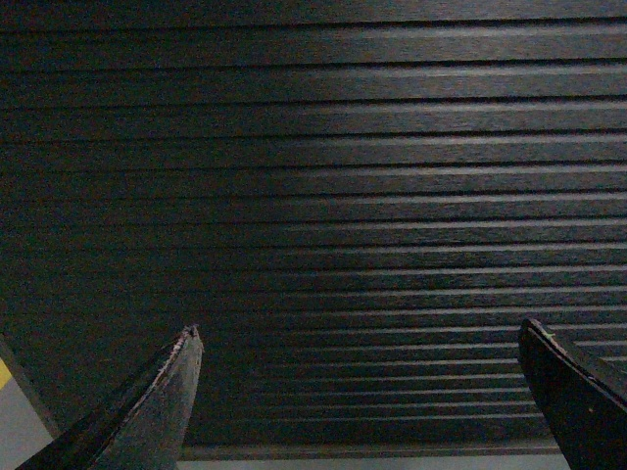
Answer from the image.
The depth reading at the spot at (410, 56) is 0.245 meters.
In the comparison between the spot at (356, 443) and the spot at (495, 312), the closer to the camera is the spot at (495, 312).
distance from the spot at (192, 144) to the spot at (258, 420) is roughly 0.302 meters
